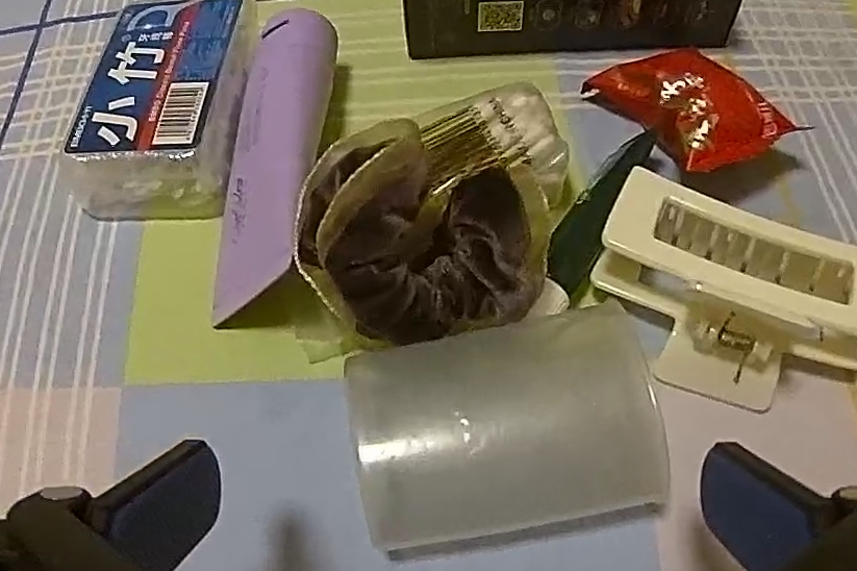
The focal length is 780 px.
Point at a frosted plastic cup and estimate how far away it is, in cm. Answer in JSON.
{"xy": [507, 431], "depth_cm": 17.9}
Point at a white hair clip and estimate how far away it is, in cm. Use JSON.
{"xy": [747, 276], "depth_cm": 20.4}
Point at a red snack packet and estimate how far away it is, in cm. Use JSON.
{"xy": [697, 104], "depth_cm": 23.7}
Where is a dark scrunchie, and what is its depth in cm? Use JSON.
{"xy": [426, 253], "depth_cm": 19.5}
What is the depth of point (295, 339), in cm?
22.4
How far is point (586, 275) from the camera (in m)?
0.227
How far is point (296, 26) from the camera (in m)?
0.256
